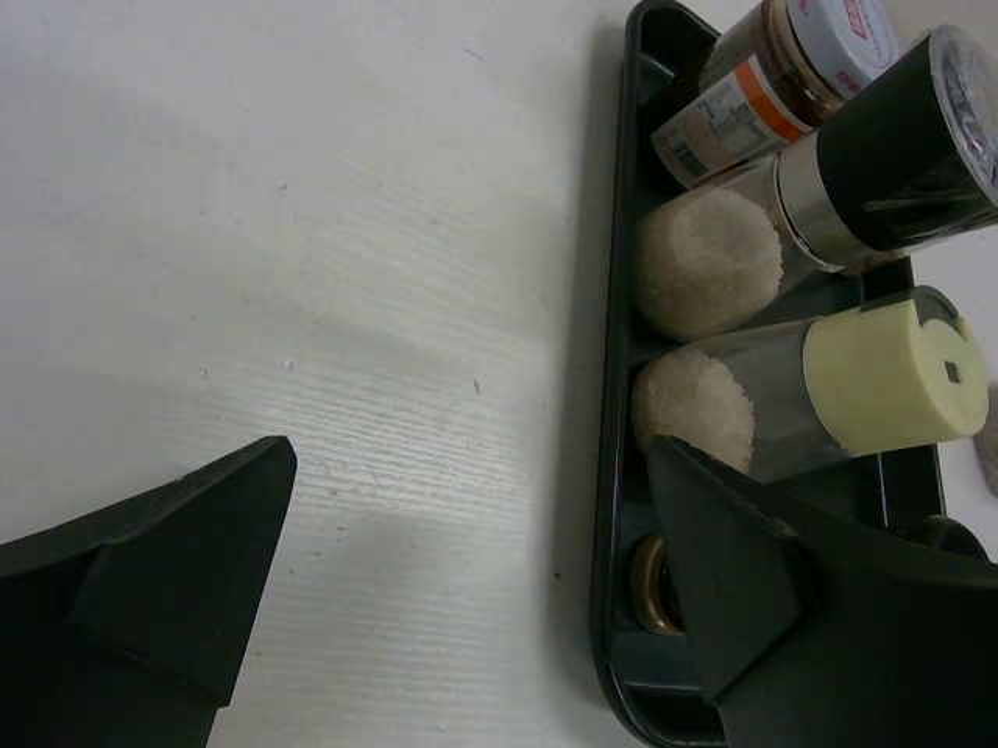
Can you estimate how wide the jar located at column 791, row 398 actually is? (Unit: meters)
approximately 0.049 m
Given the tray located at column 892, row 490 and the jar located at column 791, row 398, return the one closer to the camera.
the jar
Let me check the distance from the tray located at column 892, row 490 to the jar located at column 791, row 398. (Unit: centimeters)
approximately 20.2 cm
